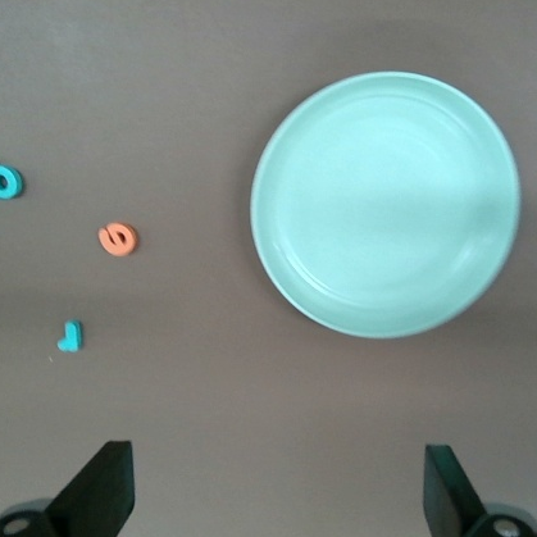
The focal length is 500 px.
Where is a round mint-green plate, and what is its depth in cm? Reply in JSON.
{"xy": [385, 203], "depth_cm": 38.7}
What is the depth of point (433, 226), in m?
0.394
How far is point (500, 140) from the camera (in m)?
0.357
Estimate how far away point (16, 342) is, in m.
0.421
